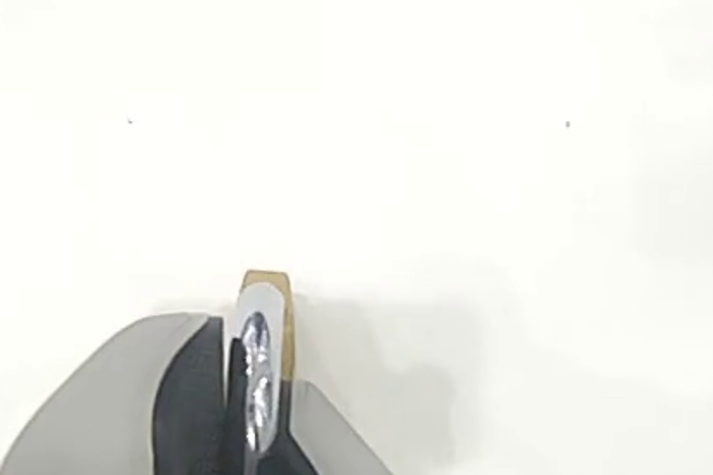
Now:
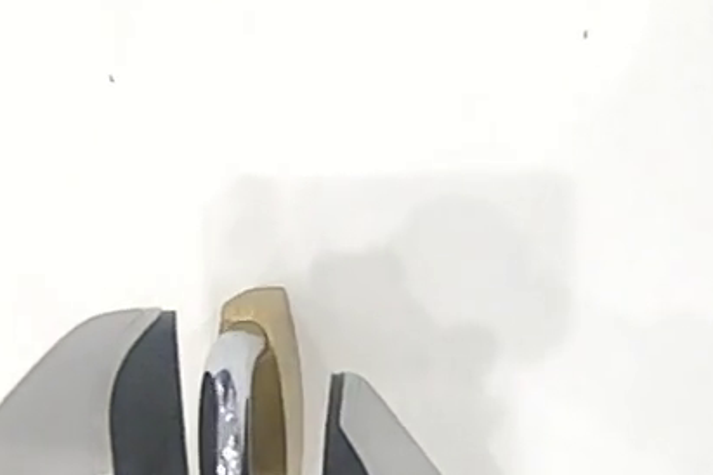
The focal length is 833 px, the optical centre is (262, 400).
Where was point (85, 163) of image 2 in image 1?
[94, 201]
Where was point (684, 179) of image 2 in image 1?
[646, 264]
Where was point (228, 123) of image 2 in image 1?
[234, 177]
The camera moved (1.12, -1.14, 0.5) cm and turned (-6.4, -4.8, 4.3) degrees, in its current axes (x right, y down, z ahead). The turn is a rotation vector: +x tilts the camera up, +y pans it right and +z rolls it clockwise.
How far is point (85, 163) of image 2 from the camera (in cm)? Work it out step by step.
In image 1: (94, 201)
Lens distortion: small
With the camera's turn undone = (94, 201) rotated by (6.4, 4.8, -4.3) degrees = (143, 114)
Parallax in x = 143 - 85 = 58 px
Pixels from centre = 143 - 262 = -119 px
Depth = (focal length * move right - pixels from centre * move ahead) / parallax = (833 * 1.12 - (-119) * 0.5) / 58 = (932.96 - (-59.5)) / 58 = 992.46 / 58 = 17.1 cm
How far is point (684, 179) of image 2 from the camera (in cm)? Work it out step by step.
In image 1: (646, 264)
Lens distortion: small
With the camera's turn undone = (646, 264) rotated by (6.4, 4.8, -4.3) degrees = (731, 124)
Parallax in y = 124 - 179 = -55 px
Pixels from centre = 124 - 400 = -276 px
Depth = (focal length * move down - pixels from centre * move ahead) / parallax = (833 * (-1.14) - (-276) * 0.5) / (-55) = (-949.62 - (-138)) / (-55) = -811.62 / (-55) = 14.8 cm
